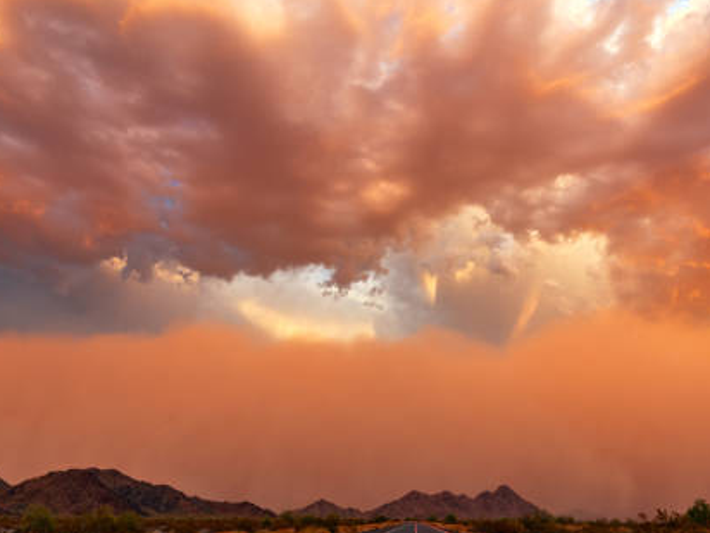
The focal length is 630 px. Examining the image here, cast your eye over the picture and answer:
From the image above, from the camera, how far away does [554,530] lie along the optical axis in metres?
40.3

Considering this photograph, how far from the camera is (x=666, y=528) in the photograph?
24.9 meters

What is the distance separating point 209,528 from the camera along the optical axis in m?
71.2

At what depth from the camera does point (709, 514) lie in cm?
7042

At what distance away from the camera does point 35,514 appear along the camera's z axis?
53654 mm

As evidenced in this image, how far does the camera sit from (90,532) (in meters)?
27.8

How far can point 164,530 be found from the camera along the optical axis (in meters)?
60.8
